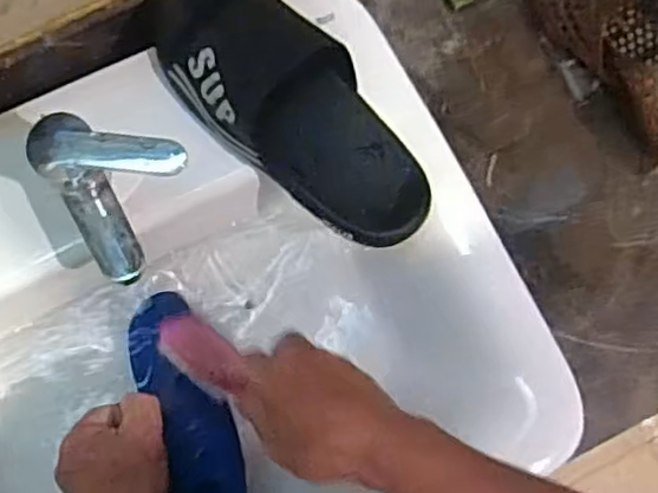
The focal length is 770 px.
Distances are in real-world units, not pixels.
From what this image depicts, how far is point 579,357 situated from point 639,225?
14.8cm

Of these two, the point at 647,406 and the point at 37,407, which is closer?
the point at 37,407

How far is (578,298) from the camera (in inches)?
29.33

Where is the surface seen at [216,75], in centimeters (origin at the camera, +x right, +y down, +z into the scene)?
(-8.4, -12.6, 57.3)

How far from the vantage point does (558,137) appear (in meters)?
0.77

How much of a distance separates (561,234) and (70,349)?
467 mm

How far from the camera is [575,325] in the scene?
73.7 cm

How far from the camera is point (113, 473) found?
50.5 cm

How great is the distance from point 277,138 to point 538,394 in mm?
287

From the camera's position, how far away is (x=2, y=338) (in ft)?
2.11

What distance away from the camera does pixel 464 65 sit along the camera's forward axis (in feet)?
2.56

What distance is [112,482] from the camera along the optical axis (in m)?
0.50

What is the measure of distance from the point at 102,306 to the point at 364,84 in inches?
11.84

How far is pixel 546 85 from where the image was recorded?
2.585 ft

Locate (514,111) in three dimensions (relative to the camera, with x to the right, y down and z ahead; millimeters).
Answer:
(175, -127, 775)

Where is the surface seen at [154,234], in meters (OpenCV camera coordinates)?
(-0.159, -0.010, 0.687)

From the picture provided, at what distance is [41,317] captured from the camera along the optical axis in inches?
25.98

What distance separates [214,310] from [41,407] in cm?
17.5

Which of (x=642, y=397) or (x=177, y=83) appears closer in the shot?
(x=177, y=83)

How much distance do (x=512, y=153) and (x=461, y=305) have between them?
191 mm

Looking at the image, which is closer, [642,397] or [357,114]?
[357,114]
